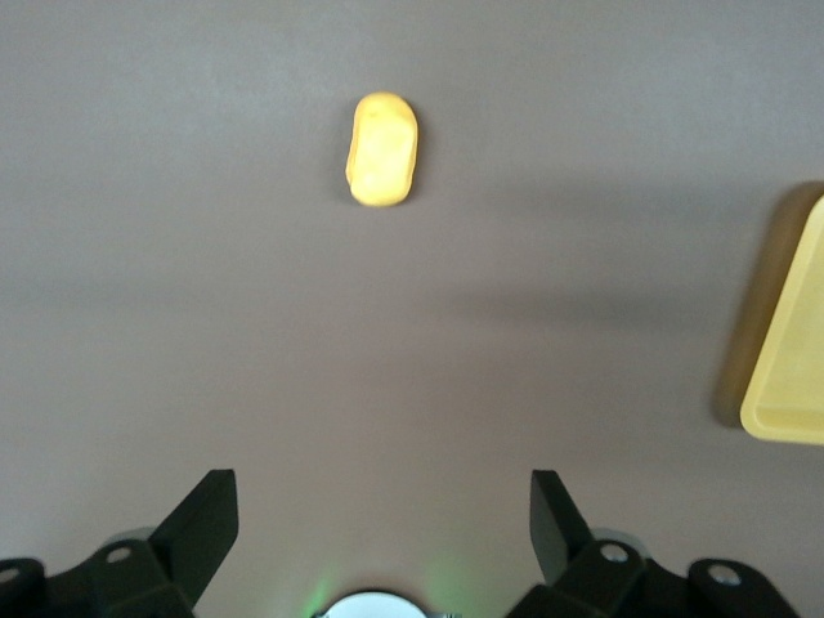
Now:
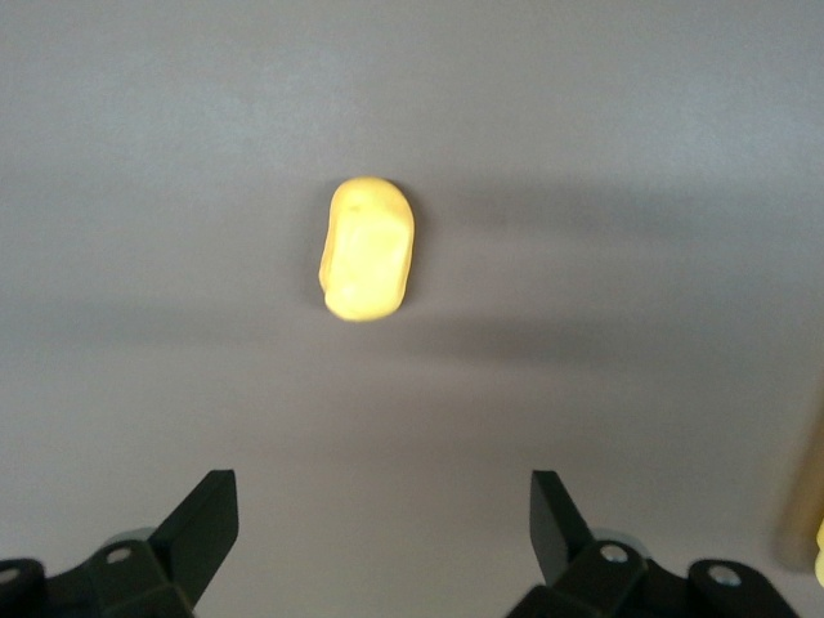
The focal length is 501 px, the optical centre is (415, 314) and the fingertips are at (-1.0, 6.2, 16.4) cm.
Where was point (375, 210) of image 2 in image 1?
[388, 115]
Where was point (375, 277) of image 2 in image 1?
[388, 168]
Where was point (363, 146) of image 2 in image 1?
[379, 70]
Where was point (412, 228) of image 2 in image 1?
[416, 130]
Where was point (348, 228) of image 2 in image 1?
[368, 130]
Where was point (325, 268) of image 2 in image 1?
[350, 162]
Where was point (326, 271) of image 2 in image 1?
[351, 164]
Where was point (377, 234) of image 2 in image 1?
[390, 134]
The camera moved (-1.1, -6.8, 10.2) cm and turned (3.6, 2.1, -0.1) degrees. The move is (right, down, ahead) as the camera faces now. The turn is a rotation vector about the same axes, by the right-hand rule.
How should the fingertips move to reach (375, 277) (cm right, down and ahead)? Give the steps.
Same point in image 1: (388, 168)
Lens distortion: small
With the camera's turn undone = (388, 168) rotated by (-3.6, -2.1, 0.1) degrees = (370, 201)
Disparity in y = 201 - 277 = -76 px
Pixels from centre = 201 - 314 = -113 px
Depth = (focal length · move down - pixels from centre · move ahead) / disparity = (501 · (-6.8) - (-113) · 10.2) / (-76) = (-3406.8 - (-1152.6)) / (-76) = -2254.2 / (-76) = 29.7 cm
Right of the camera = (x - centre x) · depth / focal length = (375 - 415) · 29.7 / 501 = -2.4 cm
Down from the camera = (y - centre y) · depth / focal length = (277 - 314) · 29.7 / 501 = -2.2 cm
Offset = (right, down, depth) - fingertips = (-2.4, -2.2, 29.7) - (-1.0, 6.2, 16.4) = (-1.4, -8.4, 13.3) cm
Is that point where the fingertips would close? no
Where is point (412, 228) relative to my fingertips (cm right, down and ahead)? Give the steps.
Same point in image 1: (416, 130)
Lens distortion: small
With the camera's turn undone = (416, 130) rotated by (-3.6, -2.1, 0.1) degrees = (398, 165)
Disparity in y = 165 - 228 = -63 px
Pixels from centre = 165 - 314 = -149 px
Depth = (focal length · move down - pixels from centre · move ahead) / disparity = (501 · (-6.8) - (-149) · 10.2) / (-63) = (-3406.8 - (-1519.8)) / (-63) = -1887 / (-63) = 30.0 cm
Right of the camera = (x - centre x) · depth / focal length = (412 - 415) · 30.0 / 501 = -0.2 cm
Down from the camera = (y - centre y) · depth / focal length = (228 - 314) · 30.0 / 501 = -5.1 cm
Offset = (right, down, depth) - fingertips = (-0.2, -5.1, 30.0) - (-1.0, 6.2, 16.4) = (0.8, -11.3, 13.6) cm
Is that point where the fingertips would close? no
